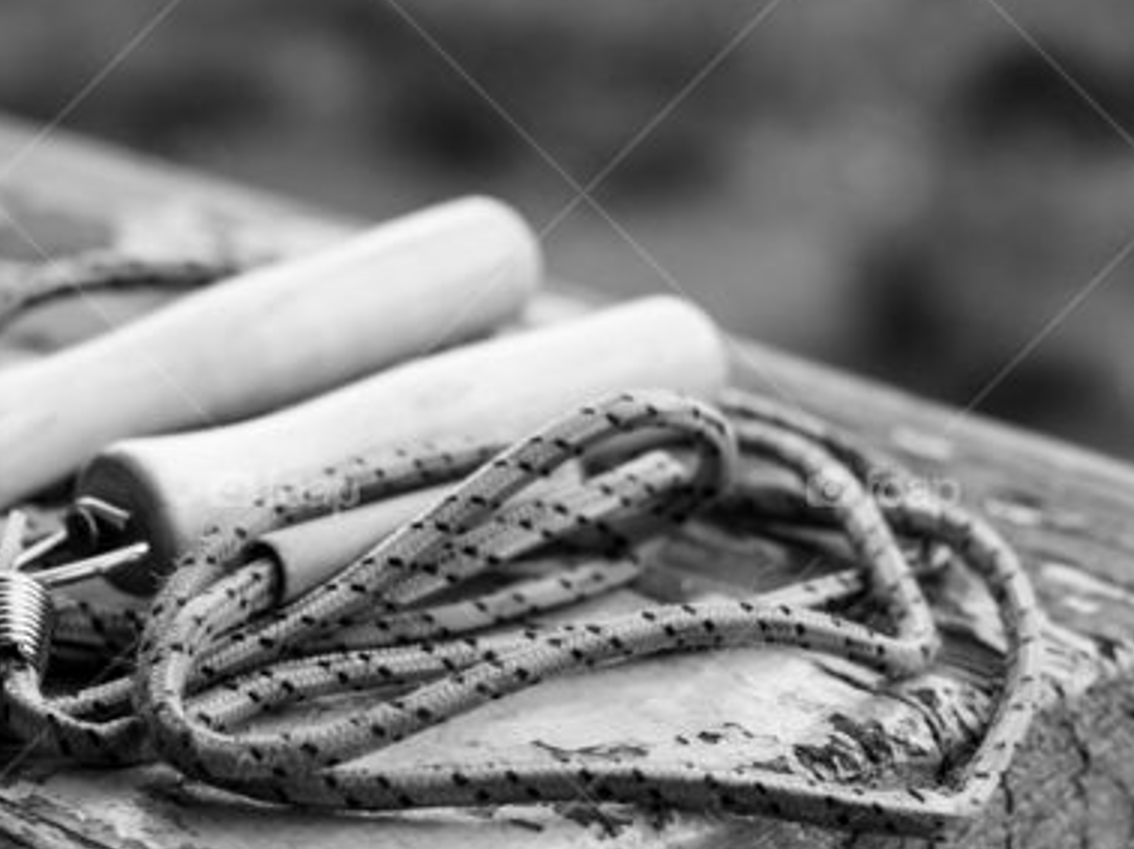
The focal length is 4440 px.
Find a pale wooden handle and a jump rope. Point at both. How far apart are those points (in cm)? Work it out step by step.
Pale wooden handle: pixel (403, 415), depth ≈ 86.7 cm
Jump rope: pixel (373, 544), depth ≈ 83.7 cm
Offset across the image ≈ 2.6 cm
Depth offset = 86.7 - 83.7 = 3.0 cm
Straight-line distance = sqrt(offset across the image^2 + depth offset^2) = sqrt(2.6^2 + 3.0^2) = 4.0 cm
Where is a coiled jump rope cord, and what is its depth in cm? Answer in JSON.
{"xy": [457, 619], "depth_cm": 82.5}
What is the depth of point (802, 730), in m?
0.799
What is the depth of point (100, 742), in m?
0.775
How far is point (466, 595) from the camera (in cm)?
84.6
